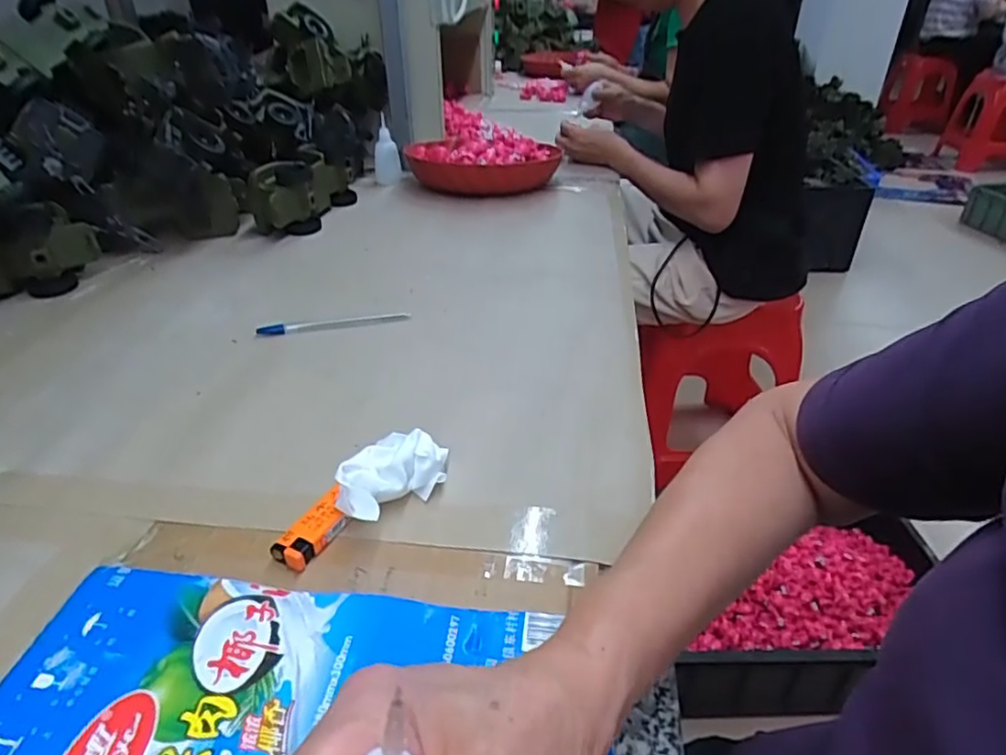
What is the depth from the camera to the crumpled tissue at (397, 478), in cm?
40.2
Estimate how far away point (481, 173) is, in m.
0.935
